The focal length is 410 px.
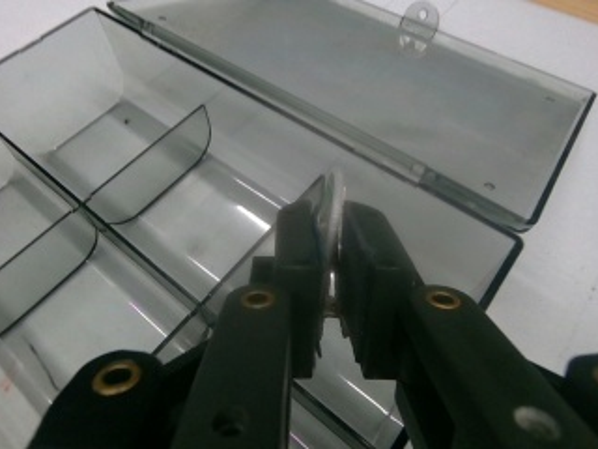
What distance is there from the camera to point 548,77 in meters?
0.196

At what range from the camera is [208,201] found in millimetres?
165

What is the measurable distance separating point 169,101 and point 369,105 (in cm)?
9.3

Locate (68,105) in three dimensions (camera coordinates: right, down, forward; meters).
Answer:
(-0.102, -0.053, 0.178)

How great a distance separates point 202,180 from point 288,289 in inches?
4.04

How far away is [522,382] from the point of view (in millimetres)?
54

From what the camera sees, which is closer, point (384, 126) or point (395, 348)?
point (395, 348)

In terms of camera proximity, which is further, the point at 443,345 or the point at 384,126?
the point at 384,126

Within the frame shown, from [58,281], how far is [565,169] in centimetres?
20.6

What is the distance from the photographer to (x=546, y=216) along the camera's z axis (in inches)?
6.28

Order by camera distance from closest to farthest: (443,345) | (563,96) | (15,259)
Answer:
(443,345) < (15,259) < (563,96)

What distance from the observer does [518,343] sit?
0.135 metres

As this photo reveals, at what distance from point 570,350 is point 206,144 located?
6.08 inches

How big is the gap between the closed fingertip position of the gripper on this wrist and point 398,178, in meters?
0.032

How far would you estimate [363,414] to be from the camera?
123 mm

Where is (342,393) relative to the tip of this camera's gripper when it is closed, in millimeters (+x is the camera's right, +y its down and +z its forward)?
(6, 46, 13)

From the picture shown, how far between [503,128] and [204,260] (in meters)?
0.143

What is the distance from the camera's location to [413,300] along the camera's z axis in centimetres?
7.2

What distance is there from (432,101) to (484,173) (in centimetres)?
4.5

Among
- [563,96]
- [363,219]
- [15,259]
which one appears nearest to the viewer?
[363,219]

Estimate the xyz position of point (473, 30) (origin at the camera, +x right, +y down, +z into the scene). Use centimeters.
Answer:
(9.5, -10.5, 22.1)

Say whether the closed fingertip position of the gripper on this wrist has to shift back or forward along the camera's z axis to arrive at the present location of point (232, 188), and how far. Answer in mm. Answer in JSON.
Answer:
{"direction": "forward", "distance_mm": 56}

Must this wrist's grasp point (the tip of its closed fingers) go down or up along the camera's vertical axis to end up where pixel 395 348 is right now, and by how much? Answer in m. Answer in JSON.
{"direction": "down", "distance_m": 0.017}

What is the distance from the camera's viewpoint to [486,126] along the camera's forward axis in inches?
7.23

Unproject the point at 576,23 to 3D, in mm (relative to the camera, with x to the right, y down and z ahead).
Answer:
(152, -110, 222)

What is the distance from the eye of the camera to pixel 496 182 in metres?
0.168

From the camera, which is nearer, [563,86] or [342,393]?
[342,393]
